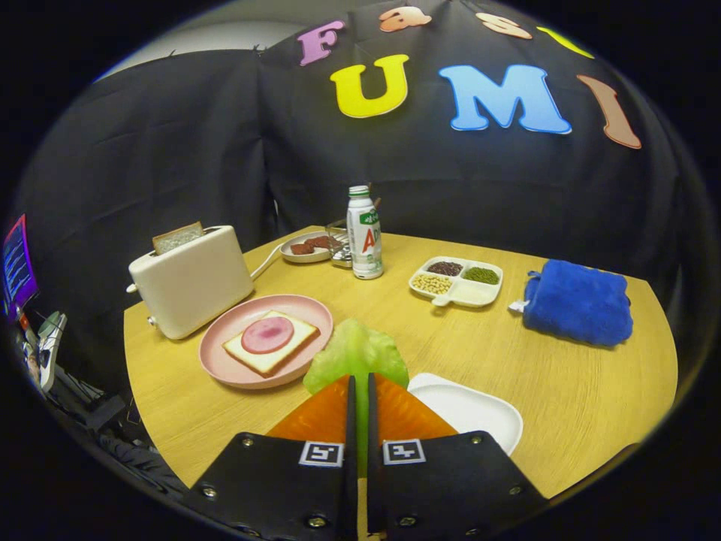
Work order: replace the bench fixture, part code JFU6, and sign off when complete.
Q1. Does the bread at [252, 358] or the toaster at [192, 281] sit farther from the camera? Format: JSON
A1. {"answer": "toaster"}

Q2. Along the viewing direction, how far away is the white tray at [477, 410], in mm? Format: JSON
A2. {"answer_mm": 183}

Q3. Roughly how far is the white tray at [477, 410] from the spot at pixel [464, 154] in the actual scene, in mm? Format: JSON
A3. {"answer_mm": 664}

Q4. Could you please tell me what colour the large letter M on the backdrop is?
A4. Blue

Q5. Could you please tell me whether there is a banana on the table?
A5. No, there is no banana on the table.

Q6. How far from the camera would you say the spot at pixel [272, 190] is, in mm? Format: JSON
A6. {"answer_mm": 1022}

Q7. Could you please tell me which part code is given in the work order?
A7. JFU6

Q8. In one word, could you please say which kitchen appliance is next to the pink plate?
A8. Toaster

